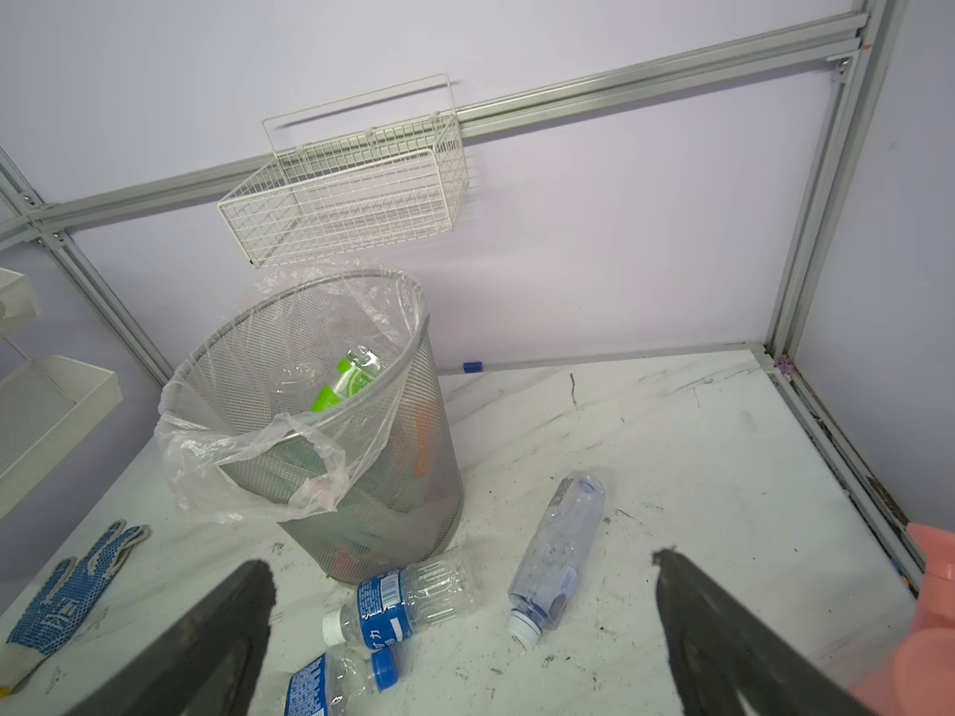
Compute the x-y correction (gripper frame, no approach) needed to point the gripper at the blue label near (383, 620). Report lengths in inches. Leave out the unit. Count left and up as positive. [2.8, -12.8]
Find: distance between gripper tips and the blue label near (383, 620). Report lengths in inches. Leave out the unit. 15.0
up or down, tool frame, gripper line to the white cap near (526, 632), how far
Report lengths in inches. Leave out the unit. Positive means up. -12.4
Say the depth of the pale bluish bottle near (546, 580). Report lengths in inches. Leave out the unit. 16.0
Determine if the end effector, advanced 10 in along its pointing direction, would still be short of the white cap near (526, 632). Nope
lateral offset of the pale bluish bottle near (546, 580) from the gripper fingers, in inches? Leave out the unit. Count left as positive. -3.6
